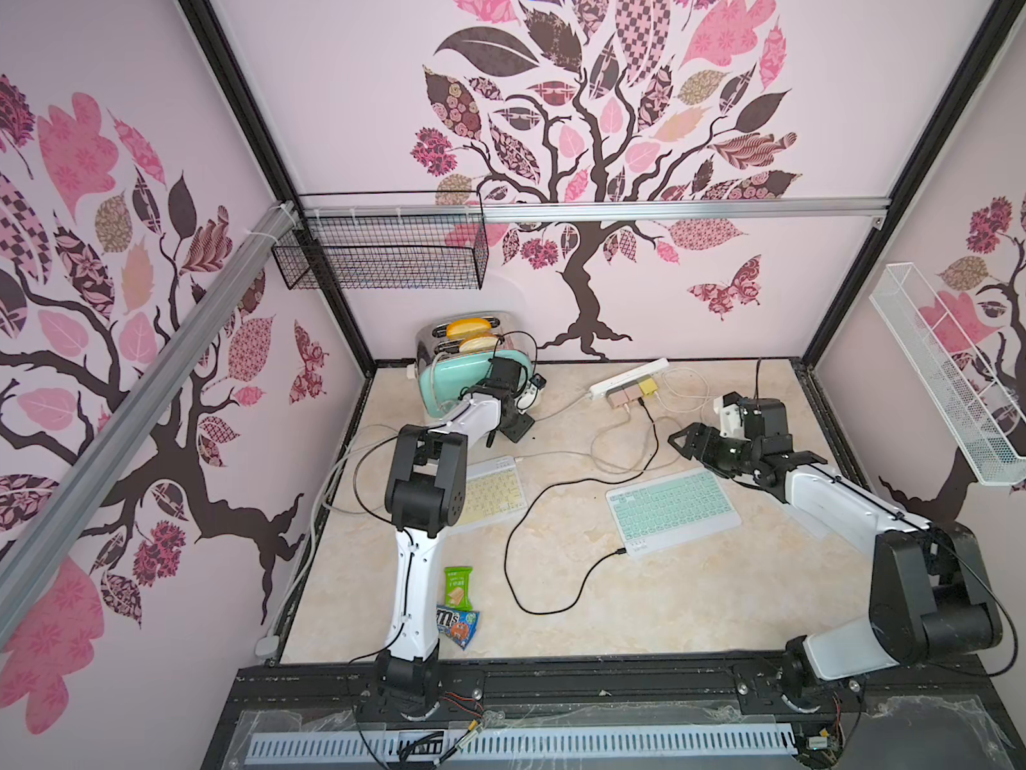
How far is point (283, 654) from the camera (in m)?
0.801
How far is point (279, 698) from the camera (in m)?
0.761
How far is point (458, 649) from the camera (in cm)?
79.3
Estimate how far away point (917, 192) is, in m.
0.896
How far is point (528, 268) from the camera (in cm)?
107.0
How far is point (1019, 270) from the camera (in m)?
0.695
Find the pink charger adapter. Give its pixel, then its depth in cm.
(619, 399), 113.1 cm
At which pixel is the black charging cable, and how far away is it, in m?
(647, 412), 1.130 m
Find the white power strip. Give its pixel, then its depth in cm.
(597, 392), 113.0 cm
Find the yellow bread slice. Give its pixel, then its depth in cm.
(465, 328), 102.5 cm
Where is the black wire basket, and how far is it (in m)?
(422, 240), 0.957 m
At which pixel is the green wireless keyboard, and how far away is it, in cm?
(651, 515), 95.4 cm
